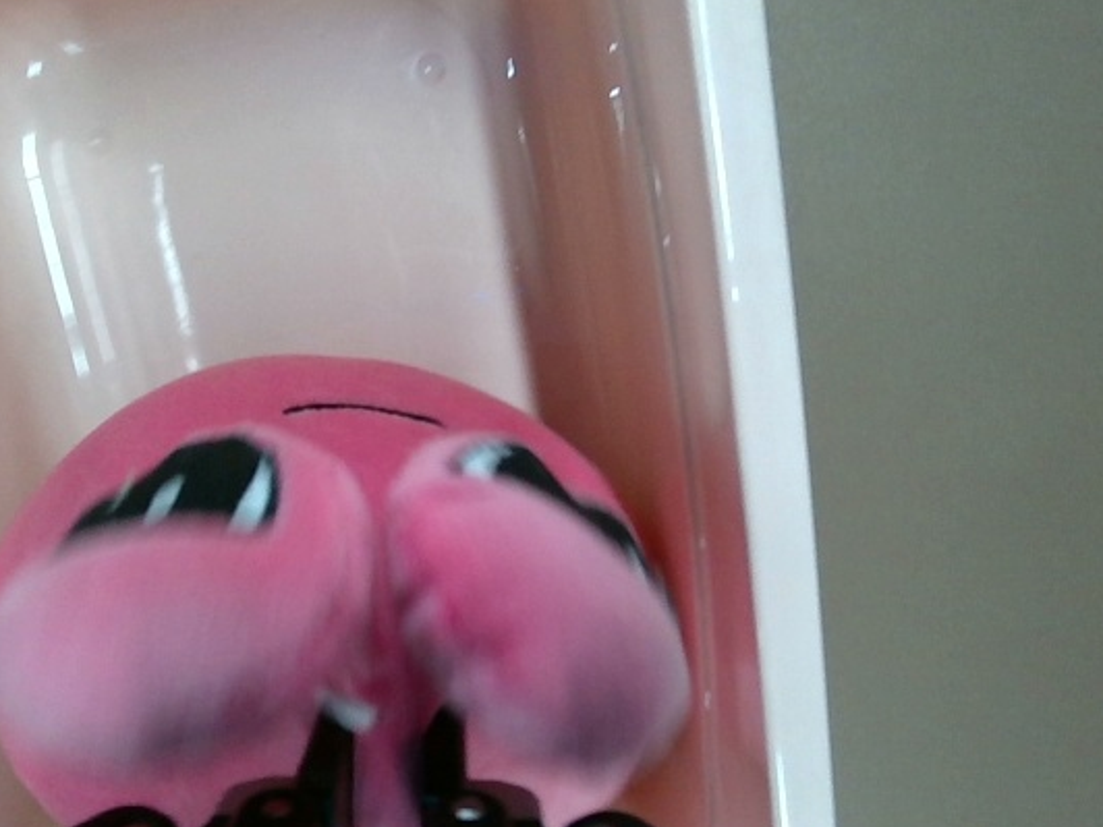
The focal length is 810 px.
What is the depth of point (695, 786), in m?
0.185
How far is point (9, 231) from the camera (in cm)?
24.6
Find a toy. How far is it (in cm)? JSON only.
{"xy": [287, 539], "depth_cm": 13.7}
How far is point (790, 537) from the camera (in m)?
0.151
